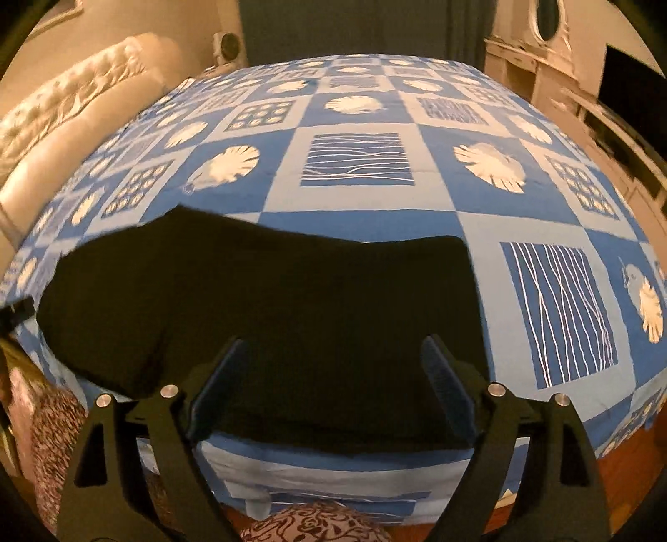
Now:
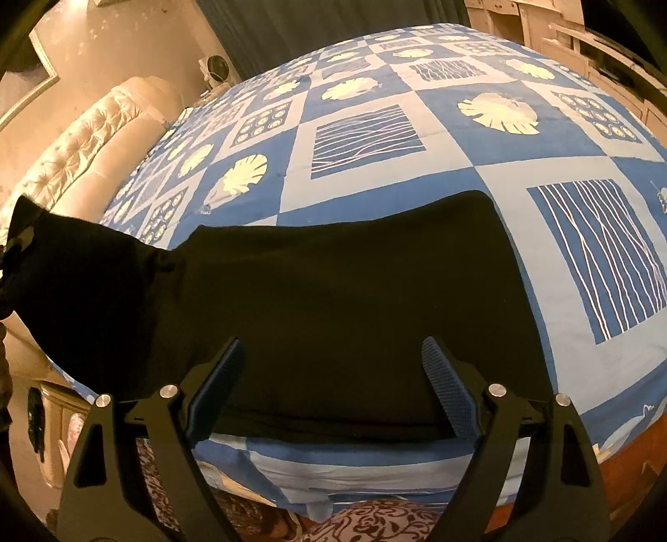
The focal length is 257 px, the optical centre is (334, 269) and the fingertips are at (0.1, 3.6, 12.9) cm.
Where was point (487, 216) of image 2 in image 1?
[460, 261]
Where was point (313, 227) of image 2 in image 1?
[295, 234]
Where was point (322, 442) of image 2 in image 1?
[288, 443]
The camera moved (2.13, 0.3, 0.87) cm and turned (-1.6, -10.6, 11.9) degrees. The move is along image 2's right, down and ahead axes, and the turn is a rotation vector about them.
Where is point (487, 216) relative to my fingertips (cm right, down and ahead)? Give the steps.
In image 1: (460, 261)
Lens distortion: too large to triangulate
Depth by eye ~ 16.5 cm
Right of the camera ~ 11.4 cm
Down from the camera ~ -4.0 cm
Offset = (right, down, depth) - fingertips = (11.4, -4.0, 16.5) - (0.1, 3.6, 12.9) = (11.3, -7.6, 3.6) cm
Would the fingertips close on that exact spot? no
